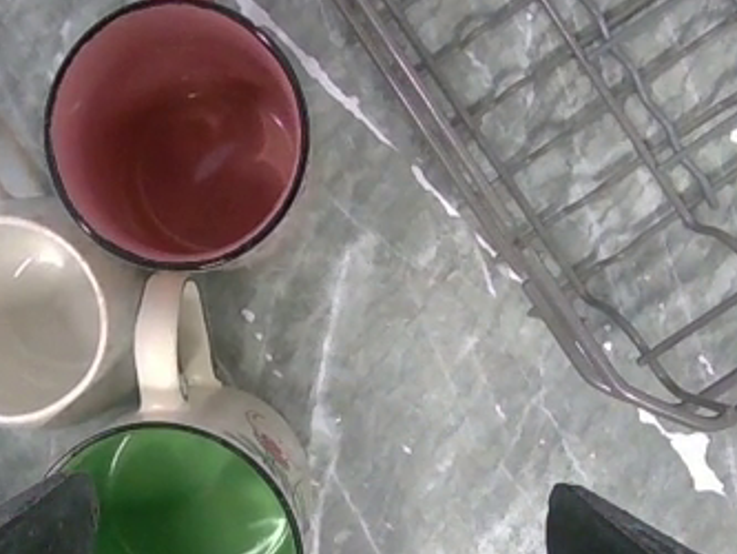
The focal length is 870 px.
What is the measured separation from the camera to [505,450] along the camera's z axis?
409mm

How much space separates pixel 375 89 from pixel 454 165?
50 mm

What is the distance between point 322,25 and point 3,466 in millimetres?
254

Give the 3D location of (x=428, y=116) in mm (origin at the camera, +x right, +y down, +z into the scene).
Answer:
(26, -71, 405)

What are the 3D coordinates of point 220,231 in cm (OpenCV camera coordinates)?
(-6.7, -2.0, 39.4)

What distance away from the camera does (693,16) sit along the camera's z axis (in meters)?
0.411

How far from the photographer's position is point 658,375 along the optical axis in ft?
1.342

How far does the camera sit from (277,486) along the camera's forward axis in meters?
0.295

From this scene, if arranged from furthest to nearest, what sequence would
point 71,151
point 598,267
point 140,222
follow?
point 598,267 > point 140,222 > point 71,151

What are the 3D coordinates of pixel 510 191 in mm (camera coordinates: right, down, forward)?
(63, -37, 403)

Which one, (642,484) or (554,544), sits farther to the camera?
(642,484)

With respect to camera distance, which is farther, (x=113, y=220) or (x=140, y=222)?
(x=140, y=222)

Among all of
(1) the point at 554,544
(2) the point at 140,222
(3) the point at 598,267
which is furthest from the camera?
(3) the point at 598,267

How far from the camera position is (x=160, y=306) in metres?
0.315

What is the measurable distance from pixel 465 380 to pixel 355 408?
0.054m

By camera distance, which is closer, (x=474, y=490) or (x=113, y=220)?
(x=113, y=220)

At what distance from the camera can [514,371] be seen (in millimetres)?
409

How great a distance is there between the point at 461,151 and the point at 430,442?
13.5cm

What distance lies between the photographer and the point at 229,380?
403mm

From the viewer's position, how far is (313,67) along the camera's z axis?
404 millimetres

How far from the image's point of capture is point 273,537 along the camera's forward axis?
0.394 m

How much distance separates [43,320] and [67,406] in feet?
0.278

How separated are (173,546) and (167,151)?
181mm
